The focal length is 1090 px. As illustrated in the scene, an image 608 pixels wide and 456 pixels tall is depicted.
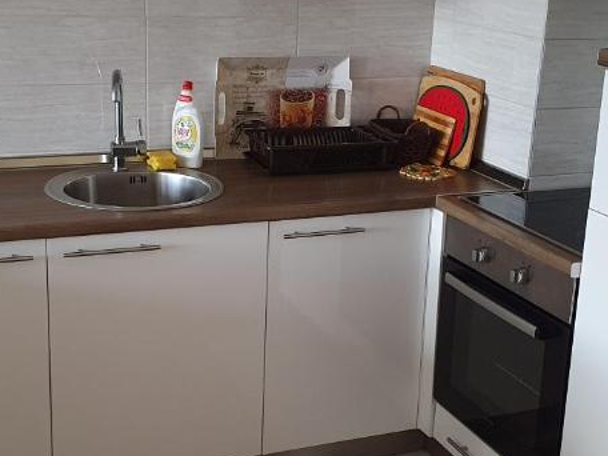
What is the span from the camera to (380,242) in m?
2.82

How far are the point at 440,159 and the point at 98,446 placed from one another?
1248mm

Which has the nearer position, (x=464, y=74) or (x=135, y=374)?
(x=135, y=374)

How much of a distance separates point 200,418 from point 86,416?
0.29 m

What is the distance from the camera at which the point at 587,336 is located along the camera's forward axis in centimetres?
231

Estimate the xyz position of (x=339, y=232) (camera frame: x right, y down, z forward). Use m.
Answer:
(0.09, 0.01, 2.76)

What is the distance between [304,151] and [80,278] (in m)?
0.74

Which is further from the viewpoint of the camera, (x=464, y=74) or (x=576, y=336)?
(x=464, y=74)

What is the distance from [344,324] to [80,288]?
27.9 inches

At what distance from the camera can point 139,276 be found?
2.57m

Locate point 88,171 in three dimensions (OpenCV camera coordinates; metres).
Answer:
(-0.58, -0.15, 2.93)

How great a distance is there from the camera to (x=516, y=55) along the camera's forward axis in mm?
2889

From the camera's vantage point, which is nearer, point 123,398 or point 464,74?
point 123,398

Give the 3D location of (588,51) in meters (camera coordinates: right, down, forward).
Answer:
(0.74, -0.46, 2.83)

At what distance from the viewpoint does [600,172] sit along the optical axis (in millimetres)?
2207

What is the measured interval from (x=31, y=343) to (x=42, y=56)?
79 centimetres

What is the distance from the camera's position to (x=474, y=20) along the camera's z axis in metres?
3.07

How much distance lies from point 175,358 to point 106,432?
0.25 m

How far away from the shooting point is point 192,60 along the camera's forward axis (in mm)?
3019

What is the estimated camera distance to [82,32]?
288 centimetres

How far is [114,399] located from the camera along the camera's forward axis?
2.65 metres
